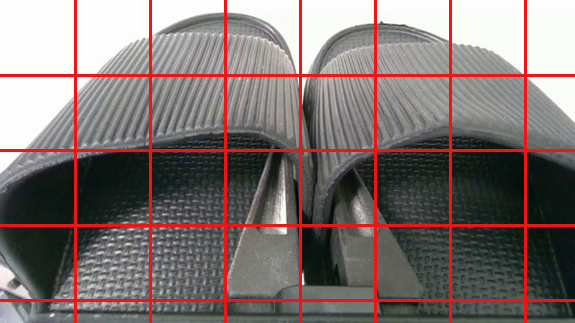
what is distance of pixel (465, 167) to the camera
The depth is 0.11 metres.
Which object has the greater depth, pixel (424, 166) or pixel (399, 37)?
Pixel (399, 37) is further away.
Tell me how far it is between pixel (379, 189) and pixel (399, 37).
Around 0.09 metres, point to point.
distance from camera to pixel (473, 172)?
I'd say 0.11 metres.
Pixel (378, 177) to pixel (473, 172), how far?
My estimate is 0.04 metres.
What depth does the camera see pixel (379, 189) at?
That's 0.11 metres.
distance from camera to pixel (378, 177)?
Estimated at 0.11 metres.
